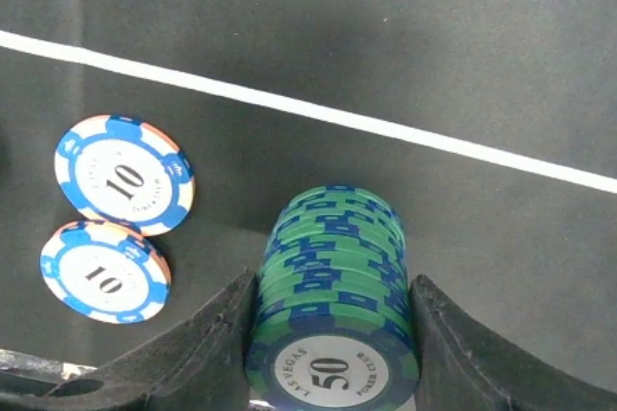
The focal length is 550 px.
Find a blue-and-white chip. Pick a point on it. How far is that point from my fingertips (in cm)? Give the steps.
Where the fingertips would meet: pixel (333, 289), depth: about 14.9 cm
Blue-and-white chip: pixel (121, 170), depth: about 15.4 cm
Forward = object depth - fingertip depth = 15.4 - 14.9 = 0.5 cm
Right of the fingertips: about -6.0 cm
Down from the fingertips: about -3.3 cm
Total distance = sqrt(forward^2 + right^2 + down^2) = sqrt(0.5^2 + (-6.0)^2 + (-3.3)^2) = 6.9 cm
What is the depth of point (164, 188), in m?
0.157
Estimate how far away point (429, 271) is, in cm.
17.5
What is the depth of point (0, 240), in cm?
17.8
